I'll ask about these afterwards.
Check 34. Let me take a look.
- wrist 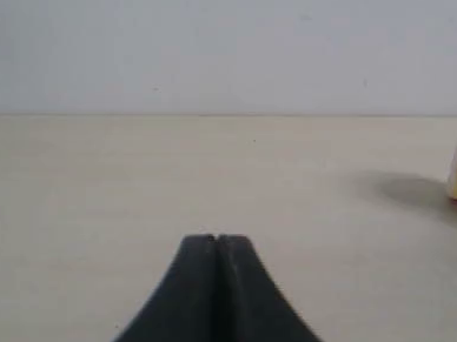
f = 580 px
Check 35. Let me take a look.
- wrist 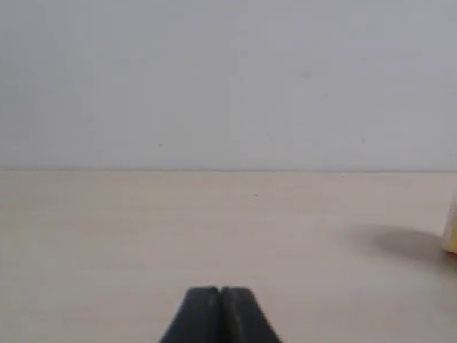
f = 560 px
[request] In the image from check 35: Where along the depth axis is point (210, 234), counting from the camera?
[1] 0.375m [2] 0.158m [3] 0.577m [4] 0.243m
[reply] [3] 0.577m
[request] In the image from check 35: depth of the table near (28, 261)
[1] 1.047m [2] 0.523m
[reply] [2] 0.523m
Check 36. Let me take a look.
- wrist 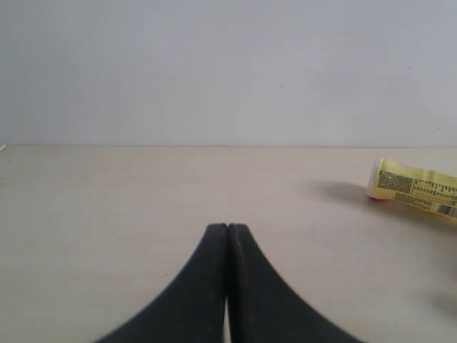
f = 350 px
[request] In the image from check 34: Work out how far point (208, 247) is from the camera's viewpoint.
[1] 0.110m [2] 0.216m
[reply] [1] 0.110m
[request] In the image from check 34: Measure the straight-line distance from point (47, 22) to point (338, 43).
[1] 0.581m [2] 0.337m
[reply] [2] 0.337m
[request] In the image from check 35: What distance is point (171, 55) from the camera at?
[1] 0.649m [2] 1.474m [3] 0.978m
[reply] [1] 0.649m
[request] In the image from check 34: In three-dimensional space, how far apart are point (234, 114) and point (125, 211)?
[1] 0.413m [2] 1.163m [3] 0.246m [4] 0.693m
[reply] [3] 0.246m
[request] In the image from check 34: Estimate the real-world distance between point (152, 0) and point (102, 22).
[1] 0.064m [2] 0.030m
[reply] [1] 0.064m
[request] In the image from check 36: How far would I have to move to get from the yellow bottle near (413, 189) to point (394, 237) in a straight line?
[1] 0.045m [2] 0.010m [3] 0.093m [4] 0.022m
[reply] [3] 0.093m
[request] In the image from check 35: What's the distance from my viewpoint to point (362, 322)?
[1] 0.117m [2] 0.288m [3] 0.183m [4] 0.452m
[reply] [4] 0.452m
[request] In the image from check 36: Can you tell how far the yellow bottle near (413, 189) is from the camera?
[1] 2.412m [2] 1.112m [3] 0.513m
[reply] [3] 0.513m
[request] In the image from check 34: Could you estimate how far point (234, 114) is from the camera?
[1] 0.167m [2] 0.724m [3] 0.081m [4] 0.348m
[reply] [2] 0.724m
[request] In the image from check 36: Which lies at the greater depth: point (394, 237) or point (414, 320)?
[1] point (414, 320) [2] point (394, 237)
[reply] [2] point (394, 237)
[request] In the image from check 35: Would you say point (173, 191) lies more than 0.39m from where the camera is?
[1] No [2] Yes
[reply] [2] Yes
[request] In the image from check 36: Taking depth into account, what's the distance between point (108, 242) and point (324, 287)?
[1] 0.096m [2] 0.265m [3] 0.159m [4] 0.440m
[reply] [2] 0.265m
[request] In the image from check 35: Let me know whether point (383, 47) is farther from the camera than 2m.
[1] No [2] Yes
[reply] [1] No
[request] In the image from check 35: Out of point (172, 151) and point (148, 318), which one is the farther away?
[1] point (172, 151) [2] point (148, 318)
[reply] [1] point (172, 151)
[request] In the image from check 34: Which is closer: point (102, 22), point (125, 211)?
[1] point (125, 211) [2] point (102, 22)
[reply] [1] point (125, 211)
